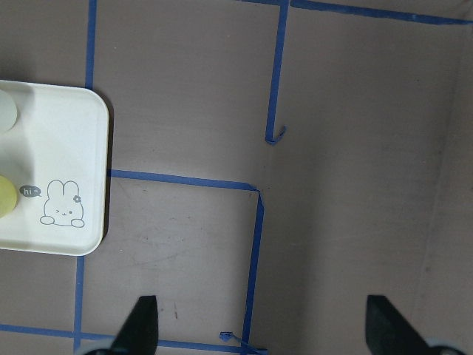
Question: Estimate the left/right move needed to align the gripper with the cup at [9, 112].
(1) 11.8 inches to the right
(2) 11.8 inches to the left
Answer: 2

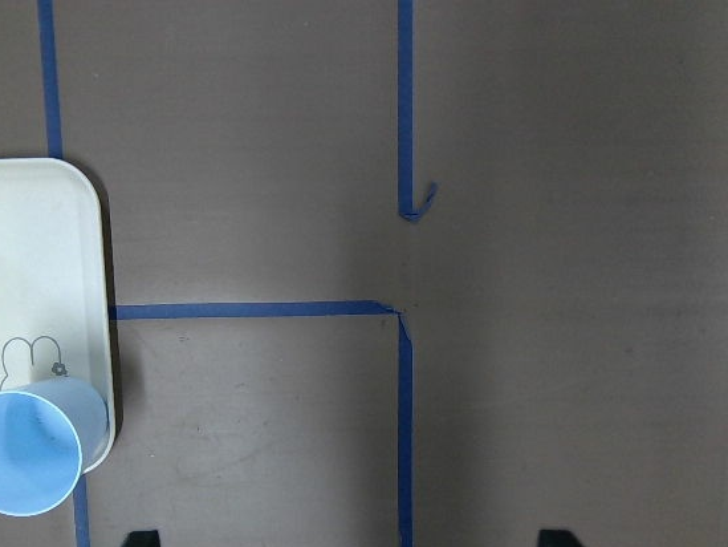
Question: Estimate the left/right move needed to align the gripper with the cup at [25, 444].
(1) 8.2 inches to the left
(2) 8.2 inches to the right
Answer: 1

